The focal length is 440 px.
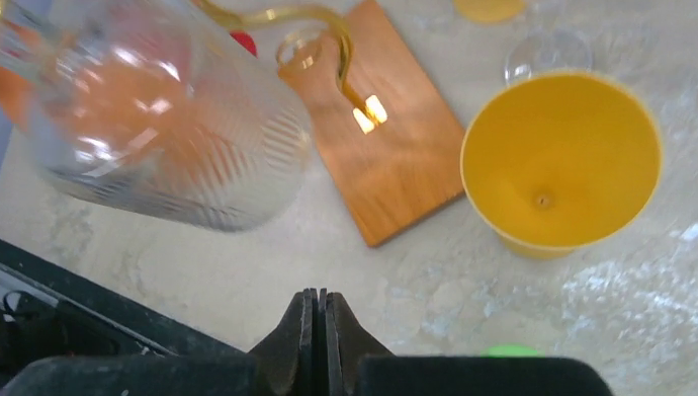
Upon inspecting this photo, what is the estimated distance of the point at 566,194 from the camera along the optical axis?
0.912 ft

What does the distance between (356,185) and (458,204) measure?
9.0cm

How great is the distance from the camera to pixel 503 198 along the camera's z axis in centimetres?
27.4

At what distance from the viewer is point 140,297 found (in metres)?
0.497

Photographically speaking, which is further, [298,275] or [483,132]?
[298,275]

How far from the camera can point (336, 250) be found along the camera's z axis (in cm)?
41.5

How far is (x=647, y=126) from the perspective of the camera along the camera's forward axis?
19.5 cm

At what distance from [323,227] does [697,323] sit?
11.56 inches

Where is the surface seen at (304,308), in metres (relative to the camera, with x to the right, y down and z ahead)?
(-0.012, 0.030, 0.117)

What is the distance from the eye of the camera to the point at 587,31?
368 millimetres

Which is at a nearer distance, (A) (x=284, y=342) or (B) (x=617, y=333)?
(A) (x=284, y=342)

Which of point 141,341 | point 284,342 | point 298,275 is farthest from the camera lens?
point 141,341

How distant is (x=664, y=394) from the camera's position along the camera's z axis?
30.5 centimetres

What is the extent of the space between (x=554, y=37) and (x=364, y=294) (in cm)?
27.1

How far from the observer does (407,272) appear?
38.6cm

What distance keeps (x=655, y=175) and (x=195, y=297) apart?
1.386ft

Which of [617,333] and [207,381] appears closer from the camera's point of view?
[207,381]

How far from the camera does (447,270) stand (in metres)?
0.374

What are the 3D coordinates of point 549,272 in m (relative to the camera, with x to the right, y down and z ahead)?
(0.155, 0.058, 0.345)

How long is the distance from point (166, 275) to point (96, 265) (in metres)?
0.120

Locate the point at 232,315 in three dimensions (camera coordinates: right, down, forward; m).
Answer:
(-0.122, 0.122, 0.446)

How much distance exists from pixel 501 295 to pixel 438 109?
0.162m

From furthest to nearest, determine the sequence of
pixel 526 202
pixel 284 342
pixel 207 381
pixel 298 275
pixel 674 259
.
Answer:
1. pixel 298 275
2. pixel 674 259
3. pixel 526 202
4. pixel 284 342
5. pixel 207 381
